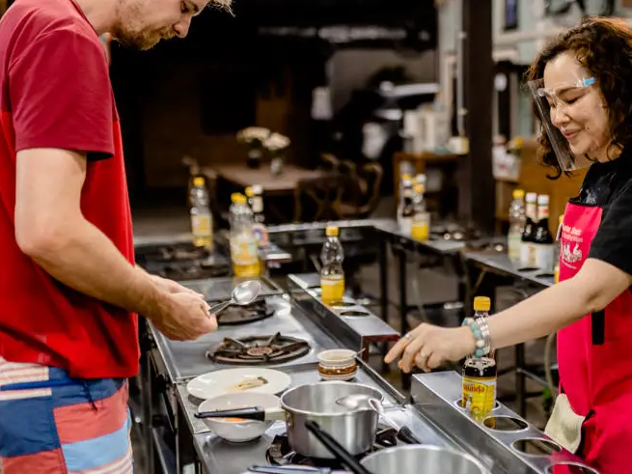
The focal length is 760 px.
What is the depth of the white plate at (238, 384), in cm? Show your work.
Edge pixels: (187, 386), (290, 378)
True span ~ 27.7 cm
Span in the image = sqrt((290 - 187)**2 + (386 - 378)**2) = 103 px
Depth = focal length * true span / span in the image = 760 * 27.7 / 103 = 204.4 cm
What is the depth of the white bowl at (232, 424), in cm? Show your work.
Edge pixels: (194, 415), (281, 405)
True span ~ 19.0 cm
Span in the image = sqrt((281 - 194)**2 + (415 - 405)**2) = 88 px
Depth = focal length * true span / span in the image = 760 * 19.0 / 88 = 164.1 cm
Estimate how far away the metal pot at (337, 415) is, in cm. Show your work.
Edge pixels: (281, 407), (382, 407)
True span ~ 18.9 cm
Span in the image = 382 - 281 = 101 px
Depth = focal length * true span / span in the image = 760 * 18.9 / 101 = 142.2 cm
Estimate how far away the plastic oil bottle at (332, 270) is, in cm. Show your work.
Edge pixels: (331, 225), (333, 305)
True span ~ 30.8 cm
Span in the image = sqrt((333 - 331)**2 + (305 - 225)**2) = 80 px
Depth = focal length * true span / span in the image = 760 * 30.8 / 80 = 292.6 cm
